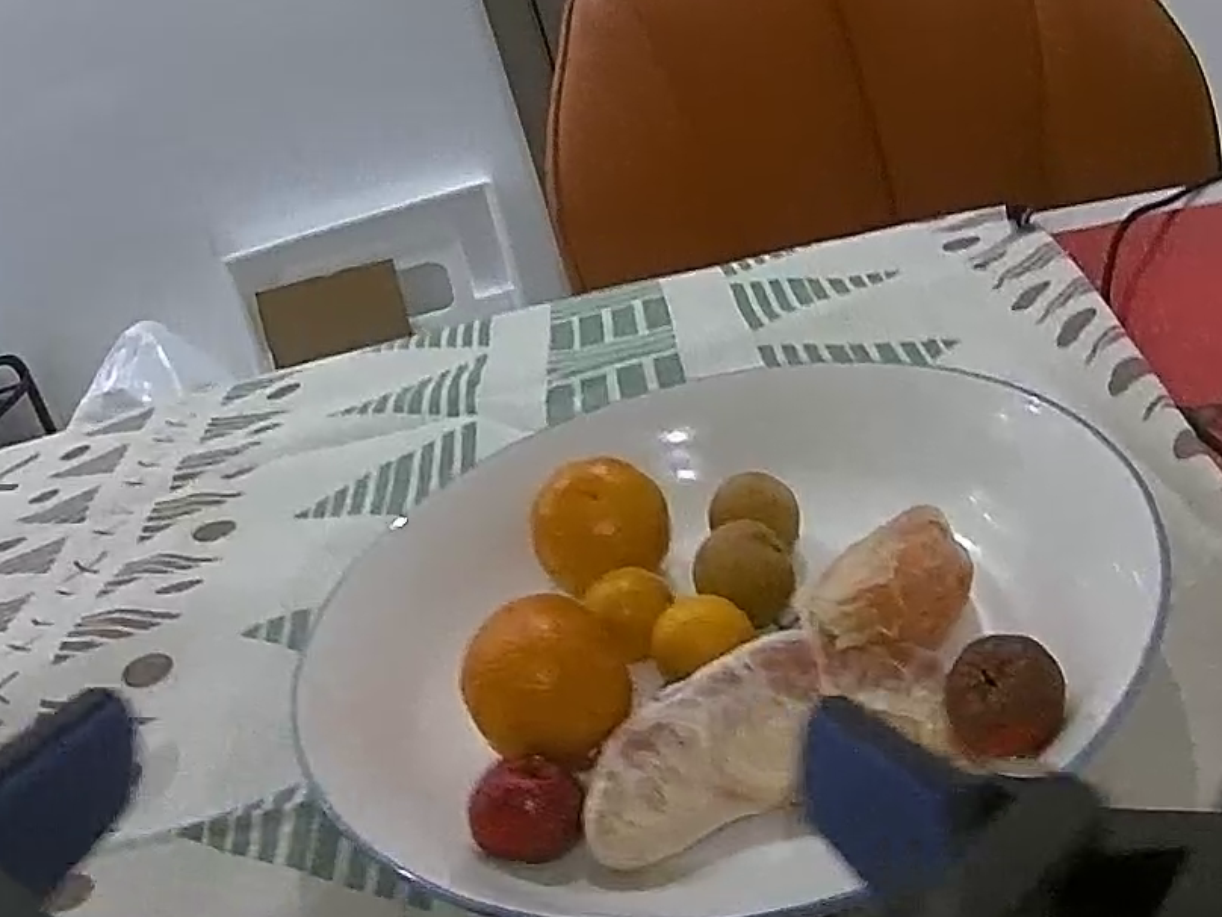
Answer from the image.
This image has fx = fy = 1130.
For my lab report, what is the width of the orange at (543, 680)? Answer in a sentence. The real-world width of the orange at (543, 680) is close to 3.9 cm.
How far would I have to move to get from the orange at (543, 680) to the white plate at (1047, 503) in a straight line? Answer in a sentence. The orange at (543, 680) and the white plate at (1047, 503) sit about 13.1 cm from each other.
